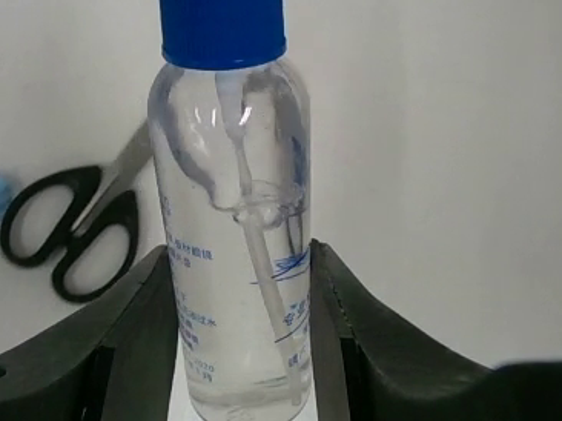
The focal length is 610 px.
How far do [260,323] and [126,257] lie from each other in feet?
0.607

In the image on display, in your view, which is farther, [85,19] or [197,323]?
[85,19]

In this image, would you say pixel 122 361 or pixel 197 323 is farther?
pixel 197 323

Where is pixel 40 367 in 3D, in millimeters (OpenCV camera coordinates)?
(-31, 20, 78)

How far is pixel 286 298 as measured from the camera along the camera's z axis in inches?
4.94

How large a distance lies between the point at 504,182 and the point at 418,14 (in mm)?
114

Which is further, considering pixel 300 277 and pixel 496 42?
pixel 496 42

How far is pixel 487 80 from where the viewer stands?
0.372 metres

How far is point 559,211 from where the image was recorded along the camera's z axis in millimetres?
369

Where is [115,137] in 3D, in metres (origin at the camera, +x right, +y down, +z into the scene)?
(-0.084, -0.037, 0.308)

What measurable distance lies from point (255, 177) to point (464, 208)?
0.882ft

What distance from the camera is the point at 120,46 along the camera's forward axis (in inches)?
12.44

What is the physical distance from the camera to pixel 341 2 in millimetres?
355

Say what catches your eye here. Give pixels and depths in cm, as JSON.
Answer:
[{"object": "blue cap", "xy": [221, 16], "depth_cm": 9.6}]

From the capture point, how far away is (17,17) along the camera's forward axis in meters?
0.305

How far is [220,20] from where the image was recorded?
96 mm

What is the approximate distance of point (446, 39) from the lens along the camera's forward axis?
14.54 inches

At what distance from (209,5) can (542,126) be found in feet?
1.088
